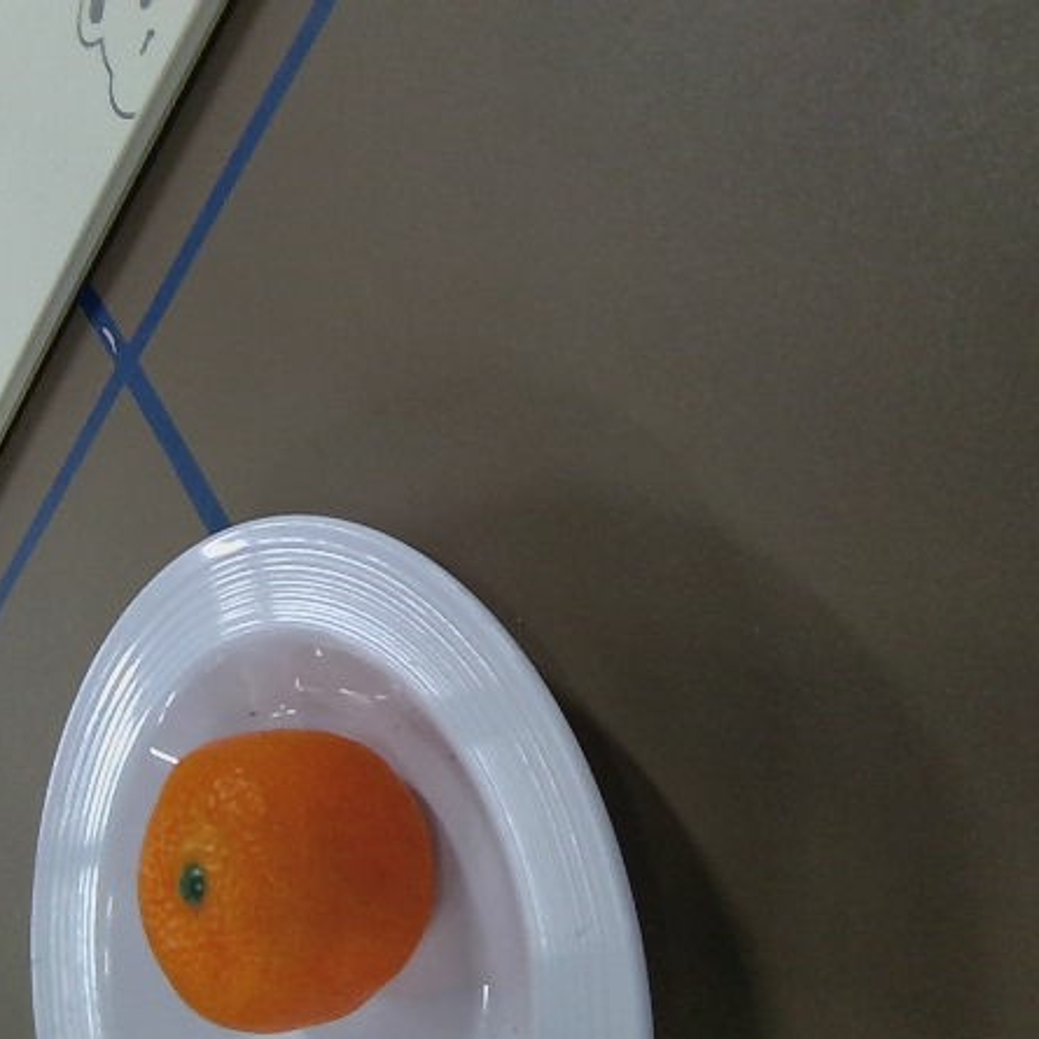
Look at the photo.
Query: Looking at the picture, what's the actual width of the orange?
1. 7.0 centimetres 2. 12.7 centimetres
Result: 1. 7.0 centimetres
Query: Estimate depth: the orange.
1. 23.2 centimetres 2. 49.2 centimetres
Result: 1. 23.2 centimetres
